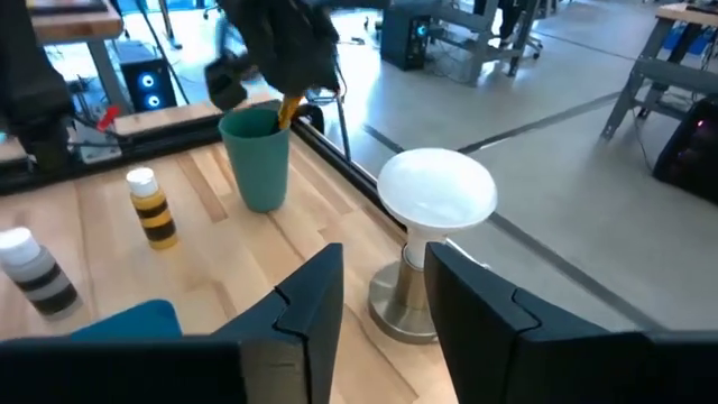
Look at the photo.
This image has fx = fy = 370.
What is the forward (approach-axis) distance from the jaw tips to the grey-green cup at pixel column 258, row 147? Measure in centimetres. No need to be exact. 33
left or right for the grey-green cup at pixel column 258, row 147 left
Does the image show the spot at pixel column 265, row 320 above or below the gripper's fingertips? below
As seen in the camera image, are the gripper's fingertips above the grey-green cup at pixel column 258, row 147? no
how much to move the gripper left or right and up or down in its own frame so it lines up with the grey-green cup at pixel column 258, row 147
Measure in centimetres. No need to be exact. left: 13, then down: 4
